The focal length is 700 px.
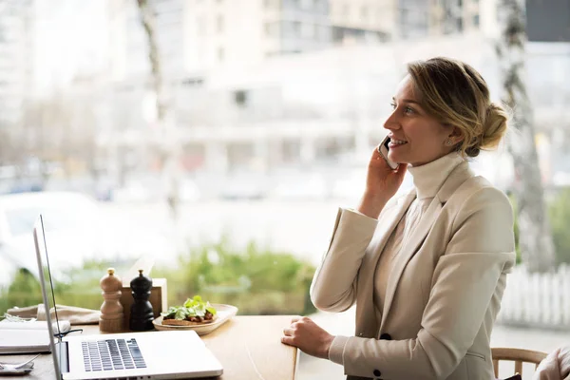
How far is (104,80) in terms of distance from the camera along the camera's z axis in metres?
4.44

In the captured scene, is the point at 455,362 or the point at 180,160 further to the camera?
the point at 180,160

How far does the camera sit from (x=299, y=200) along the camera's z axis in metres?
4.40

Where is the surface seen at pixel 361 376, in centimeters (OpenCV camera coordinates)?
(19, 48, 180)

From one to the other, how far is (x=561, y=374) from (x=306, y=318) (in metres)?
0.66

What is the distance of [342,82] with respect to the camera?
4391 millimetres

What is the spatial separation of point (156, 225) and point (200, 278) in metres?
0.47

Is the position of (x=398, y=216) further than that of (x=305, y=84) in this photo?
No

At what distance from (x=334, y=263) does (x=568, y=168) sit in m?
3.24

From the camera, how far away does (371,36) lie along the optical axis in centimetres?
442

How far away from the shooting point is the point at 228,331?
6.85 ft

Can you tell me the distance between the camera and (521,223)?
479 centimetres

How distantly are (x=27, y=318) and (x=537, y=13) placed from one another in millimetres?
3662

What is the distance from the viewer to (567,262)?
477 cm

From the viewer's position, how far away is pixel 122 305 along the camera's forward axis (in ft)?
7.00

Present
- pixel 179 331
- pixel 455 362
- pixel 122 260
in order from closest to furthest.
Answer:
pixel 455 362, pixel 179 331, pixel 122 260

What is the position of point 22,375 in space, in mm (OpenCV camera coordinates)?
(-626, 442, 1679)

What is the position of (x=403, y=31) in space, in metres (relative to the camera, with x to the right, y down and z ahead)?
(0.75, -1.00, 4.46)

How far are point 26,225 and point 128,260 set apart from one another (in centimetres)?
63

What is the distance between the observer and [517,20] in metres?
4.49

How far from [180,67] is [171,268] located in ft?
4.12

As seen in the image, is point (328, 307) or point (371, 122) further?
point (371, 122)

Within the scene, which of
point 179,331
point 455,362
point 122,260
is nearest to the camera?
point 455,362
